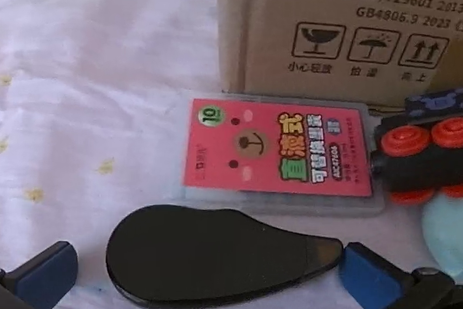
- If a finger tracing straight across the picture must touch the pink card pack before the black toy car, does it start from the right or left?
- Left
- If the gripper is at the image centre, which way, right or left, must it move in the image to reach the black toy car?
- Right
